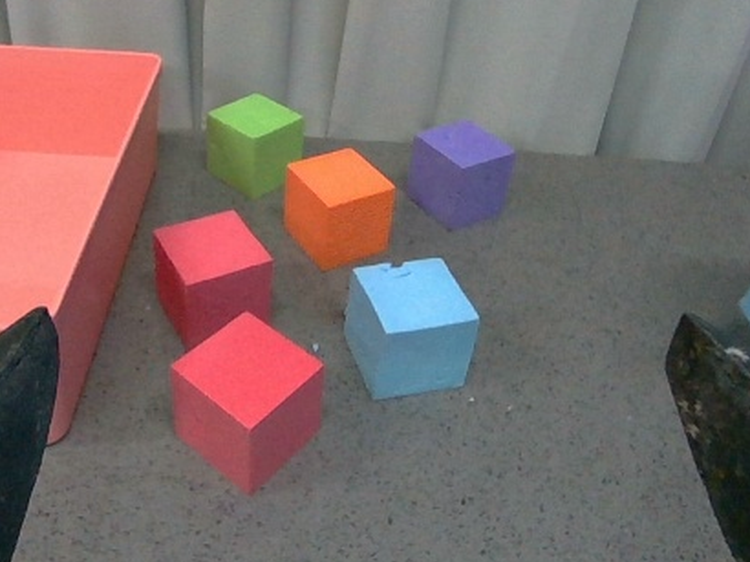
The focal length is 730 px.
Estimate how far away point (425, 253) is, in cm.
57.8
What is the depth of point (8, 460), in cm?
8.4
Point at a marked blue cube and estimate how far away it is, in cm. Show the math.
Location: (410, 321)
Endpoints: (402, 264), (422, 393)
Span in pixels = √((422 − 402)² + (393 − 264)²) = 131 px
Actual span ≈ 7.9 cm
Distance from the camera = focal length × actual span / span in pixels = 730 × 7.9 / 131 = 44.0 cm
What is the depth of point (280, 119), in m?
0.62
